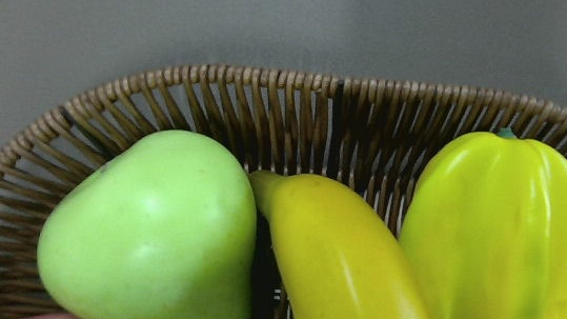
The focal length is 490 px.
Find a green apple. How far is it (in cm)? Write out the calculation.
Position in the image: (145, 248)
Edge pixels: (66, 197), (250, 270)
Apparent span = √((250 − 66)² + (270 − 197)²) = 198 px
True span ≈ 6.3 cm
Depth = focal length × true span ÷ apparent span = 490 × 6.3 ÷ 198 = 15.6 cm
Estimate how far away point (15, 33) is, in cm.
22.1
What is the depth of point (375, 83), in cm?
17.6
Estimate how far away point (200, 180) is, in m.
0.151
